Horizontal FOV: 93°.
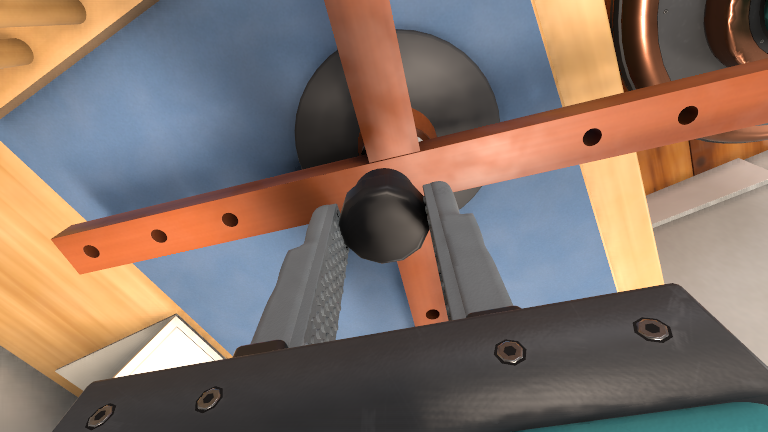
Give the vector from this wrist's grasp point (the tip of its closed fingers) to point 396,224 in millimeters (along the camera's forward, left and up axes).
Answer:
(-12, -5, -4)

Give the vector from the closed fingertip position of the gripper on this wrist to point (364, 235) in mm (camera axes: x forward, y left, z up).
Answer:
(-10, 8, -8)

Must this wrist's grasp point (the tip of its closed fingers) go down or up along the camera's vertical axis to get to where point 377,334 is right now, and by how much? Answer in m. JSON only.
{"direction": "down", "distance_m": 0.022}

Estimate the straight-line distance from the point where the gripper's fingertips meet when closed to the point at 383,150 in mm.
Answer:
67

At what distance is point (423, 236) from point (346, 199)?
3.3 centimetres

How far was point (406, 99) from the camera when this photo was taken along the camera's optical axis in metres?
0.195

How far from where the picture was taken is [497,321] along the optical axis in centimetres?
6.2

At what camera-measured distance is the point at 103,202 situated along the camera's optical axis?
31.3cm

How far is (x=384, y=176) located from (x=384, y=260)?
0.034m

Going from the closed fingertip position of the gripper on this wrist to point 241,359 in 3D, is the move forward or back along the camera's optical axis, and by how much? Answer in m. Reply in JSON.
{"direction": "back", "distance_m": 0.084}

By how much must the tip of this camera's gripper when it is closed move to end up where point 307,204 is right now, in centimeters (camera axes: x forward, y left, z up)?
(7.3, 4.7, 0.6)

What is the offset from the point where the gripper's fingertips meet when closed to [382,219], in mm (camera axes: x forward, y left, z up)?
(-13, 1, -2)

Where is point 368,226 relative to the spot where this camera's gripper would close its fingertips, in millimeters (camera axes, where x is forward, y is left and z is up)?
(-12, 6, -5)

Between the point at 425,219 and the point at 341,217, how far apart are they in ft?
0.106

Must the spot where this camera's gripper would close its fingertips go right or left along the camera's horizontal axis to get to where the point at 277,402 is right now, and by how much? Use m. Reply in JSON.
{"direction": "left", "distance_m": 0.017}

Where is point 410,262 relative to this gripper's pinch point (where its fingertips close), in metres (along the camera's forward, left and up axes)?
(0.094, -0.018, -0.032)

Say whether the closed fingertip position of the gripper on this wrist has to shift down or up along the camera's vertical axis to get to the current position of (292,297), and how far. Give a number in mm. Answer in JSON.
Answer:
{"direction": "down", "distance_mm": 23}

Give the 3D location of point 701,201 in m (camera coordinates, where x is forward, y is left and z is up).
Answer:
(1.102, -0.955, 0.044)

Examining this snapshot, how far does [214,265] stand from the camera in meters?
0.345

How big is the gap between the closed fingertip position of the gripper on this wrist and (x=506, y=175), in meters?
0.099
